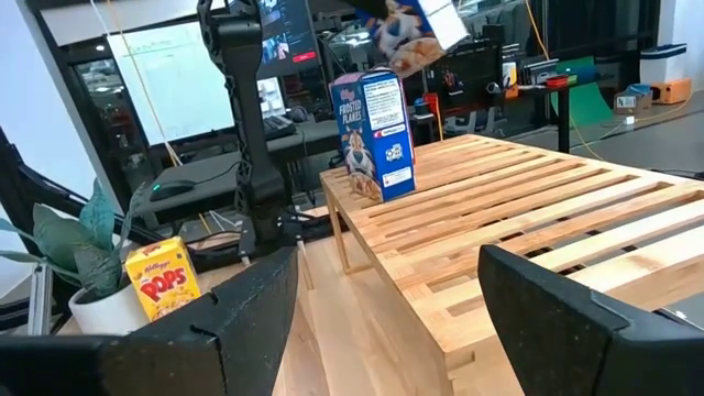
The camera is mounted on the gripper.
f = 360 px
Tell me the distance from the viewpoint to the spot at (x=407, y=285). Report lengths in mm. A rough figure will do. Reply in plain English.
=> That's 224 mm.
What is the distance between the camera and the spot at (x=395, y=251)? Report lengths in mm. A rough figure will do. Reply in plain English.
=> Estimated at 267 mm.
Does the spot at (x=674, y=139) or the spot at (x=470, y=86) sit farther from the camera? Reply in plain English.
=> The spot at (x=674, y=139) is farther.
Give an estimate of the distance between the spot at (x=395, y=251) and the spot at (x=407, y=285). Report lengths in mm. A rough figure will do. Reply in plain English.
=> It's about 46 mm.
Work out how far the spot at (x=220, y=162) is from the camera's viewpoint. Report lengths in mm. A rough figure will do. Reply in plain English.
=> Close to 1319 mm.
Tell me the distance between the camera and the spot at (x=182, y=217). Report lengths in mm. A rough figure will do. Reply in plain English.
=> Roughly 996 mm from the viewpoint.
